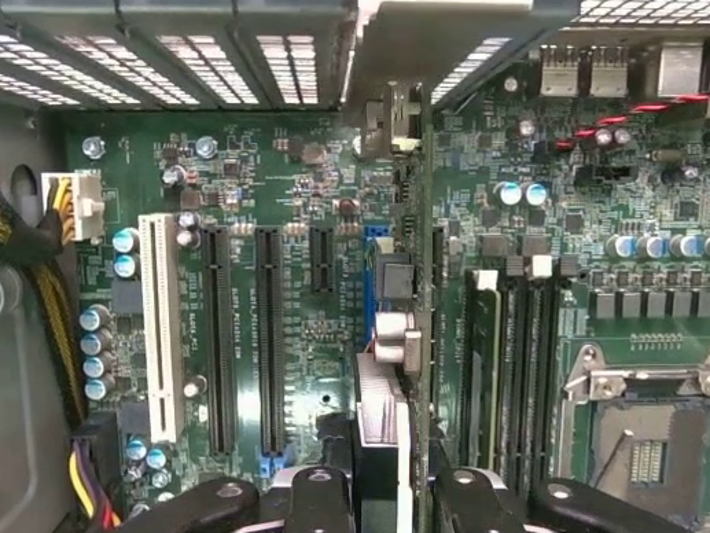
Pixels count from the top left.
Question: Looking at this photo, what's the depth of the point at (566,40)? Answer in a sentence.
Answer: The point at (566,40) sits 18.1 centimetres from the camera.

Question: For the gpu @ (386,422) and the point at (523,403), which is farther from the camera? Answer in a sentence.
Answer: Depth comparison of the gpu @ (386,422) and the point at (523,403): the farther is the point at (523,403).

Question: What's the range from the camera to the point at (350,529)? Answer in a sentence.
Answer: From where the picture was taken, the point at (350,529) is about 8.7 centimetres away.

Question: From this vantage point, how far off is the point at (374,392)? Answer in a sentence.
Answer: The range from the camera to the point at (374,392) is 13.1 centimetres.

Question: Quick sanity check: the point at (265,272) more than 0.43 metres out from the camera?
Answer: No.

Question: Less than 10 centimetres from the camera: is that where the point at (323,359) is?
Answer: No.

